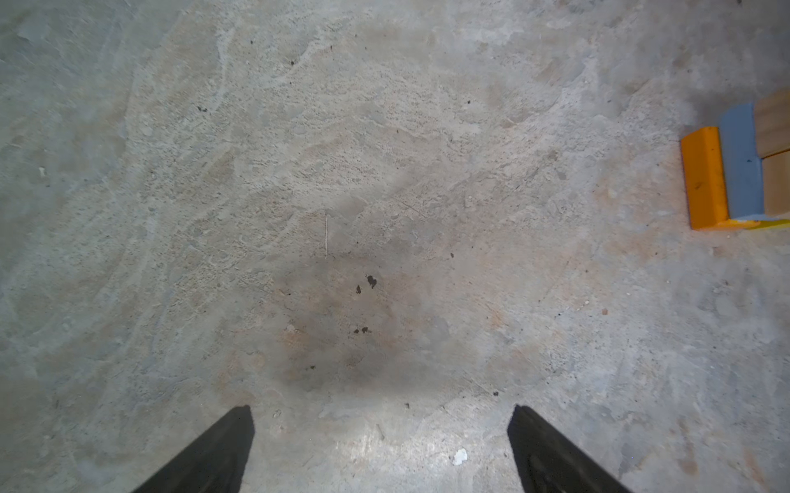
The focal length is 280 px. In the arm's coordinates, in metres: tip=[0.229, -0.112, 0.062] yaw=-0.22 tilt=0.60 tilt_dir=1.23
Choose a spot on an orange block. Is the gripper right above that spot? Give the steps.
Orange block: at (700, 146)
Spot straight below the gripper: (370, 375)
Offset right in the picture ≈ 0.205 m
Offset up in the picture ≈ 0.126 m
Picture right, in the arm's axes = (cos(yaw), sin(yaw)) = (cos(-0.22), sin(-0.22)) = (0.976, -0.218)
Picture up, in the arm's axes = (-sin(yaw), cos(yaw)) = (0.218, 0.976)
Move = offset right × picture right + offset up × picture up = 0.205 × (0.976, -0.218) + 0.126 × (0.218, 0.976) = (0.228, 0.078) m
Target = tip + move = (0.229, -0.112) + (0.228, 0.078) = (0.457, -0.034) m
Length of the move = √(0.228² + 0.078²) = 0.241 m
Lined up (within 0.02 m)? 0.241 ≥ 0.02, so no
